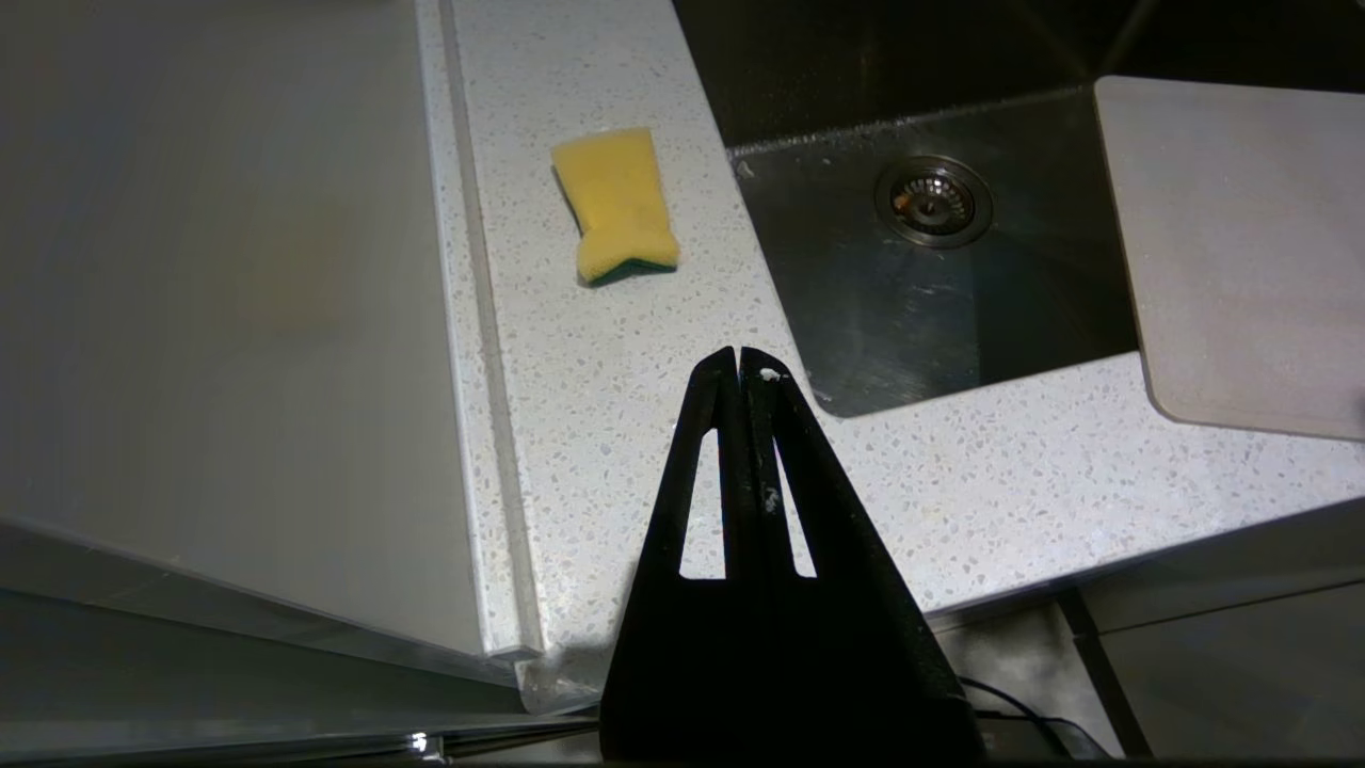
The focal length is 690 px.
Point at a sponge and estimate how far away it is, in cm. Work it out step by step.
Location: (616, 202)
Edge pixels: (574, 217), (663, 195)
Size in the image = sqrt((663 - 574)**2 + (217 - 195)**2) = 92 px
True size ~ 5.1 cm
Depth = focal length * true size / size in the image = 690 * 5.1 / 92 = 38.2 cm
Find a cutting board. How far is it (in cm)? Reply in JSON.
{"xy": [1238, 246], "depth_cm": 39.9}
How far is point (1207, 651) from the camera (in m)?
0.797
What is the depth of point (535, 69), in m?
0.456
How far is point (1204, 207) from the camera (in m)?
0.411
